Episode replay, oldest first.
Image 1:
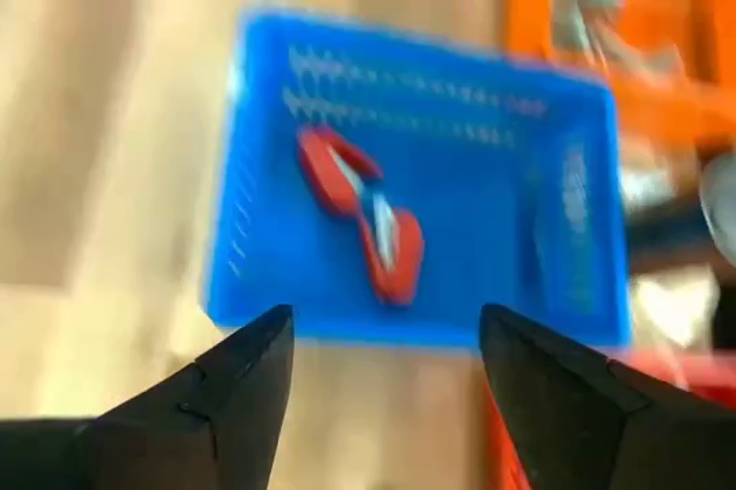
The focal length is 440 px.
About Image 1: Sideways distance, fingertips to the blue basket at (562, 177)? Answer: 0.084 meters right
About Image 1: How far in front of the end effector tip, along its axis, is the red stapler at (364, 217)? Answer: 0.096 meters
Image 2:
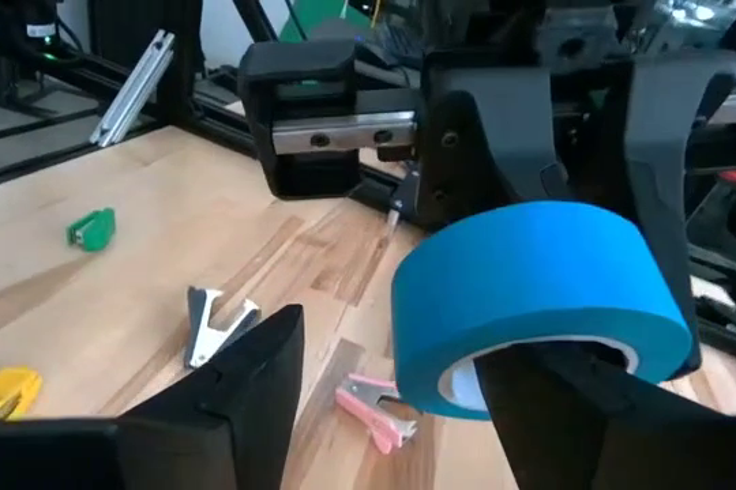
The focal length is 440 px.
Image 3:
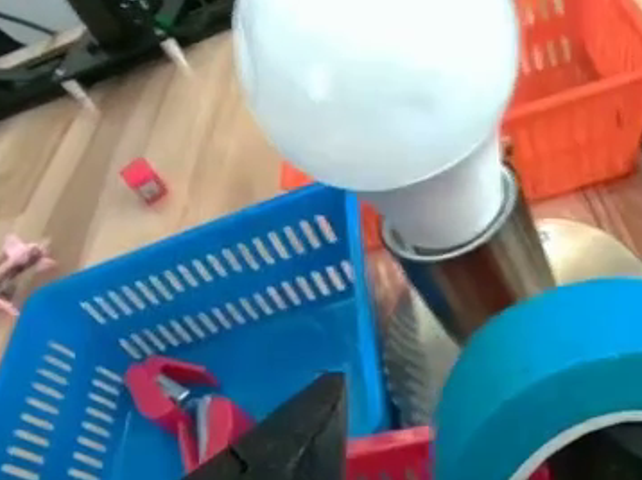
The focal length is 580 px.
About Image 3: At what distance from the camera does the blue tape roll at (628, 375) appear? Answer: 0.073 meters
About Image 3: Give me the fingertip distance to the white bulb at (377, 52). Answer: 0.063 meters
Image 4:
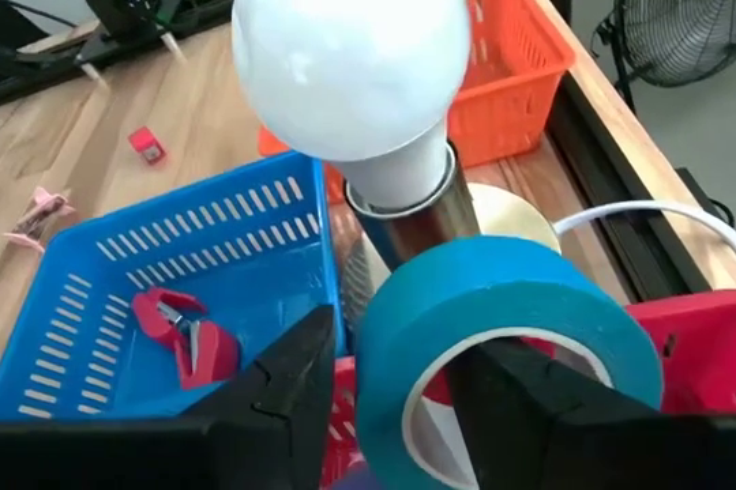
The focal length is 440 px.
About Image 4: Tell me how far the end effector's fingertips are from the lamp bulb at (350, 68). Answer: 0.059 meters
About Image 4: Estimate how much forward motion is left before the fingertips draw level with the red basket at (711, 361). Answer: 0.012 meters
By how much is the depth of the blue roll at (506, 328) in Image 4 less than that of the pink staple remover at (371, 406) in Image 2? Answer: 0.190 meters
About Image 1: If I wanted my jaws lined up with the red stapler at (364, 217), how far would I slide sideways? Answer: 0.005 meters left
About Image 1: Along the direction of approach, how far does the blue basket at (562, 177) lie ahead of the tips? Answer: 0.100 meters
